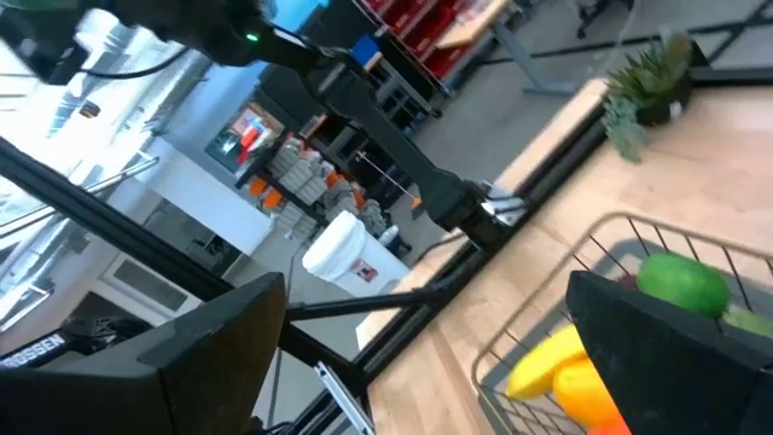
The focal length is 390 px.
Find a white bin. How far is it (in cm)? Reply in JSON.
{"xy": [347, 259], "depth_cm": 232.6}
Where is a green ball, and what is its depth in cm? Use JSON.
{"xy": [678, 279], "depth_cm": 29.8}
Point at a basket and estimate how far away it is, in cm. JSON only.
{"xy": [623, 237], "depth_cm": 50.7}
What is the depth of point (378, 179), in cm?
378.6
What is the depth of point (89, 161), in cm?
420.8
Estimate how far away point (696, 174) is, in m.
0.483
